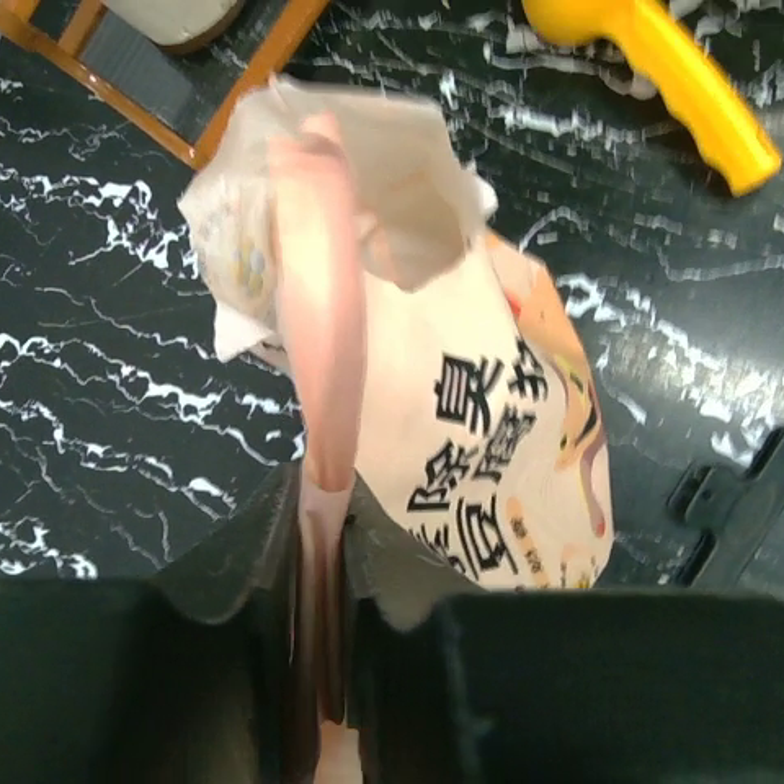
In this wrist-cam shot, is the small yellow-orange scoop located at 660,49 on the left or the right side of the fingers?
right
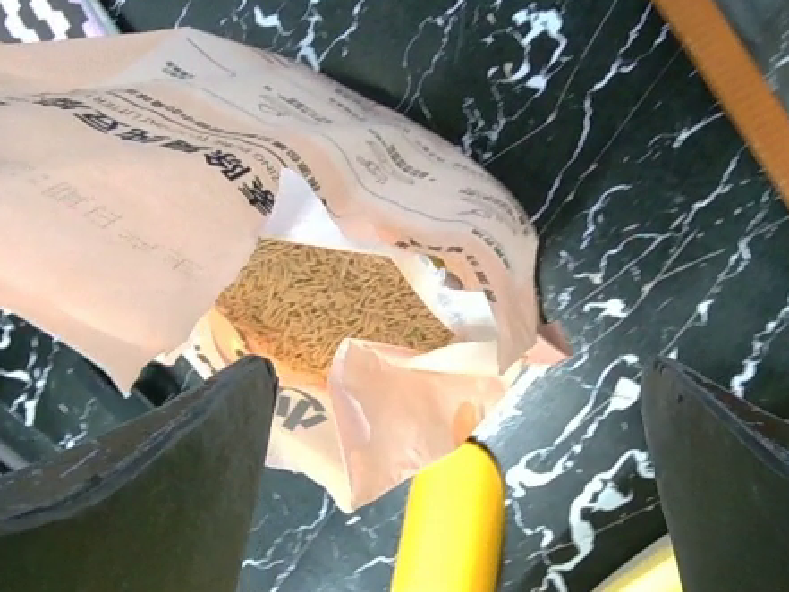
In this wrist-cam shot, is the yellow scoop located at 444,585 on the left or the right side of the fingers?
left
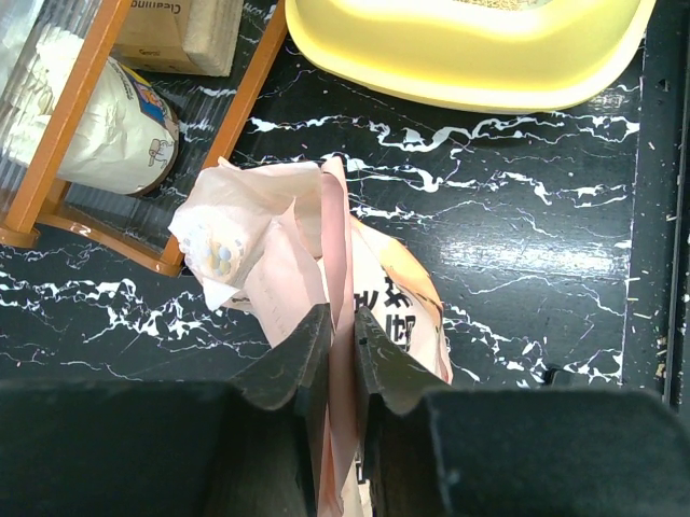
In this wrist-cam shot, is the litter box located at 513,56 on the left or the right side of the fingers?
right
